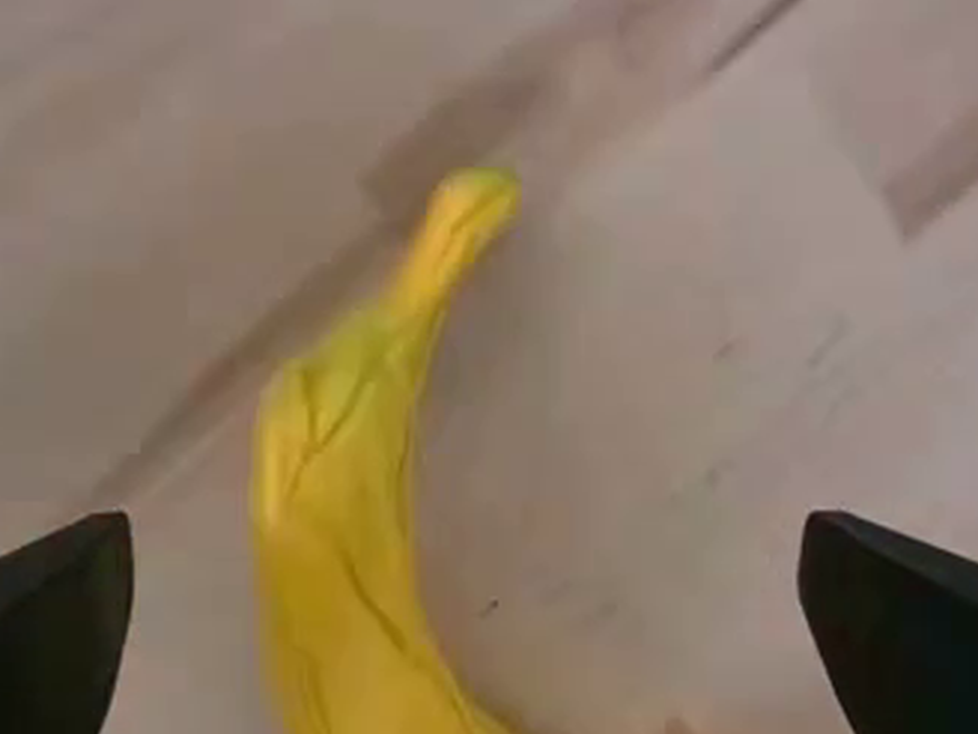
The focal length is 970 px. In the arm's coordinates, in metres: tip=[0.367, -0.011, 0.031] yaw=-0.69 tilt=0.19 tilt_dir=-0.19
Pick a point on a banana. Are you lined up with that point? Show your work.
Banana: at (395, 640)
Spot straight below the gripper: (405, 429)
Gap right in the picture ≈ -0.008 m
Gap up in the picture ≈ -0.019 m
Picture right, in the arm's axes = (cos(yaw), sin(yaw)) = (cos(-0.69), sin(-0.69)) = (0.771, -0.637)
Picture up, in the arm's axes = (-sin(yaw), cos(yaw)) = (0.637, 0.771)
Move = gap right × picture right + gap up × picture up = -0.008 × (0.771, -0.637) + (-0.019) × (0.637, 0.771) = (-0.018, -0.010) m
New position = tip + move = (0.367, -0.011) + (-0.018, -0.010) = (0.349, -0.021) m
Length of the move = √((-0.018)² + (-0.010)²) = 0.021 m
Lined up (within 0.02 m)? 0.021 ≥ 0.02, so no
